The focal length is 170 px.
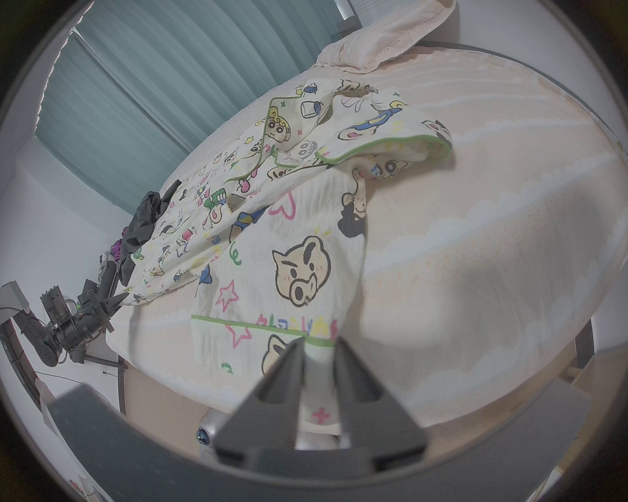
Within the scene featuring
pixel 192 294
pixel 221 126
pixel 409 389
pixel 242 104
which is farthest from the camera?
pixel 242 104

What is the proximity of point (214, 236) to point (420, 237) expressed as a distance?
17.2 centimetres

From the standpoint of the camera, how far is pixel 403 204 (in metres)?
0.103

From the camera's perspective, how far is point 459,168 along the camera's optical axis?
3.72 inches

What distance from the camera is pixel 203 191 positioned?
0.977 feet

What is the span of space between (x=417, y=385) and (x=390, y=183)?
12.8cm

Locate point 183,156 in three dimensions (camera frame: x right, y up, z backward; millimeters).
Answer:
(-1311, 955, -1289)

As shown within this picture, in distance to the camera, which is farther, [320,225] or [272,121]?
[272,121]

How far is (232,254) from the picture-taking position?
5.28 inches

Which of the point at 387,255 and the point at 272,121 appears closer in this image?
the point at 387,255

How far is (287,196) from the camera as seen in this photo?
0.373 ft

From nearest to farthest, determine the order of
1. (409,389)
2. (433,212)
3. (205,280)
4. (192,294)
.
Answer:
(409,389) → (433,212) → (205,280) → (192,294)

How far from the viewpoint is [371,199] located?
0.377ft

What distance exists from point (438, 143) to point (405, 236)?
73 mm

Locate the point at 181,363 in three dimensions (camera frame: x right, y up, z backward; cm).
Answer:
(-14.2, -12.0, -13.0)

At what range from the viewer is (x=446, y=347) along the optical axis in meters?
0.063

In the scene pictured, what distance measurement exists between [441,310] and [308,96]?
270 mm

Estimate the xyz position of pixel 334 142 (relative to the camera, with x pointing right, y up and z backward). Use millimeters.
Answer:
(16, 84, -117)

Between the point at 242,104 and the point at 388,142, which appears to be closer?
the point at 388,142

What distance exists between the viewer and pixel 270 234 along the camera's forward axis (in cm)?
11.7

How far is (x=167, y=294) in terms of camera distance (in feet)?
0.635

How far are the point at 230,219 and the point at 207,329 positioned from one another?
3.69 inches

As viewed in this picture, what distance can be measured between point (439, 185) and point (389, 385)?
0.417 ft
